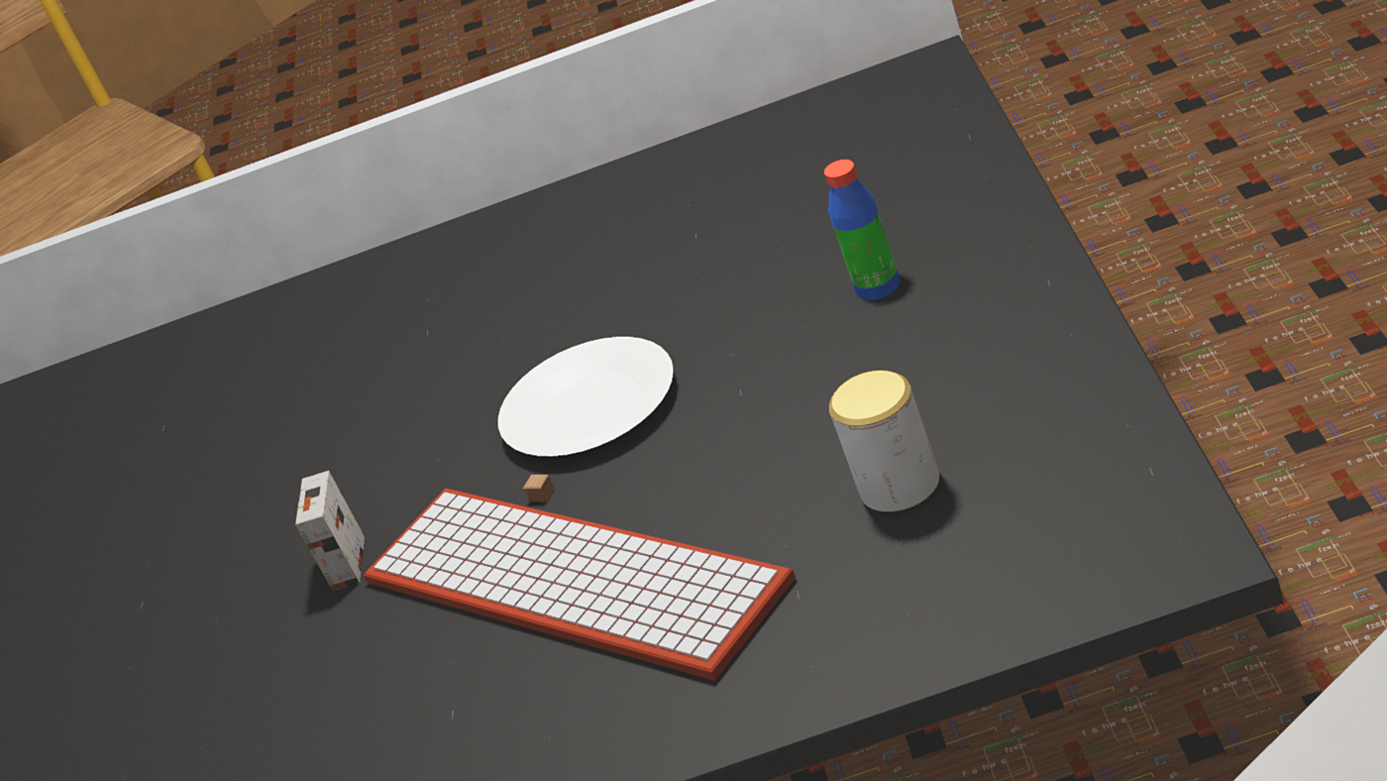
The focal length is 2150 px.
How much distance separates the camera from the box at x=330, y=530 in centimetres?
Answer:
206 cm
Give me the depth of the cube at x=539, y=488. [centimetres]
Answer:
209 cm
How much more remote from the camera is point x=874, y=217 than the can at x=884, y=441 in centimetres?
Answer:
28 cm
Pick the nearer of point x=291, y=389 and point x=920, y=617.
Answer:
Point x=920, y=617
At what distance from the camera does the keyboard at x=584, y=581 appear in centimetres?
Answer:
196 cm
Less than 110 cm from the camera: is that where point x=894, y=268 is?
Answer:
No
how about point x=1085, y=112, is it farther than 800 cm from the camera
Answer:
No
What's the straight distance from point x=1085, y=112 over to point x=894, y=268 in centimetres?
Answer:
179 cm
